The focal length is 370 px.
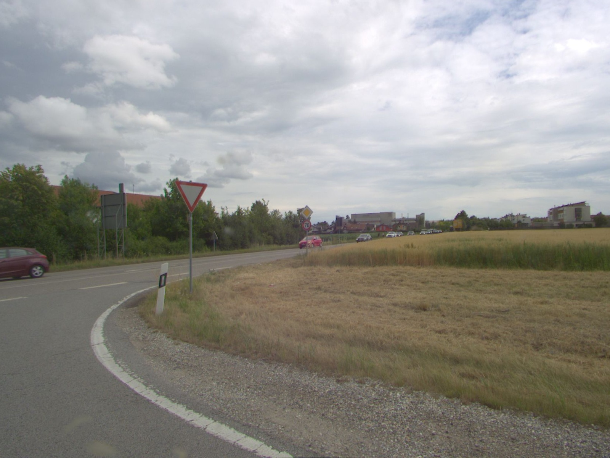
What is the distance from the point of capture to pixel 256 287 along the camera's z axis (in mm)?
10424

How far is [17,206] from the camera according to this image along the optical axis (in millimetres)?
27745

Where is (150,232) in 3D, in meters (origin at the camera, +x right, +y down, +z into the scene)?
(-16.00, 0.34, 39.44)

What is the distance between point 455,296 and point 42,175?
32454 millimetres

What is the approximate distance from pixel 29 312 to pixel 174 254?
84.1 ft

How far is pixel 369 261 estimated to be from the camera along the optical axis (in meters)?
17.4

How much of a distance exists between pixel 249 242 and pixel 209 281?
39.9 meters

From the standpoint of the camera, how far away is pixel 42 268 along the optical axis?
58.4 ft

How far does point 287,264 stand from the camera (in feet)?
62.4

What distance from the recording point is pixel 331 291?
33.0 ft

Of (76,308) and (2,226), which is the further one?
(2,226)

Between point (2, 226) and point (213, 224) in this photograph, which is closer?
point (2, 226)

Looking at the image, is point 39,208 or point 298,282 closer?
point 298,282

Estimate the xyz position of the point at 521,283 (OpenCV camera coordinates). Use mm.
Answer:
(6653, 1591, 11279)

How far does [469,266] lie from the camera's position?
15.5 m

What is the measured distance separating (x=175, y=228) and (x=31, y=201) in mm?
14440

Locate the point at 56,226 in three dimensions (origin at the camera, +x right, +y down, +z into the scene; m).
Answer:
(-19.47, -0.14, 29.96)

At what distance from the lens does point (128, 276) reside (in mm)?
14739

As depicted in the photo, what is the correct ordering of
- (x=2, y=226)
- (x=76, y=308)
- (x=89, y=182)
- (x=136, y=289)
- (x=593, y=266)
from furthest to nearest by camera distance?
(x=89, y=182) → (x=2, y=226) → (x=593, y=266) → (x=136, y=289) → (x=76, y=308)

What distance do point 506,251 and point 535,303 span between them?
25.4ft

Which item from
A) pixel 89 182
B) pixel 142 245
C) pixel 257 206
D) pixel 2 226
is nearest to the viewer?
pixel 2 226

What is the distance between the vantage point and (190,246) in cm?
4225

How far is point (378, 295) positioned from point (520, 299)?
3.32 m
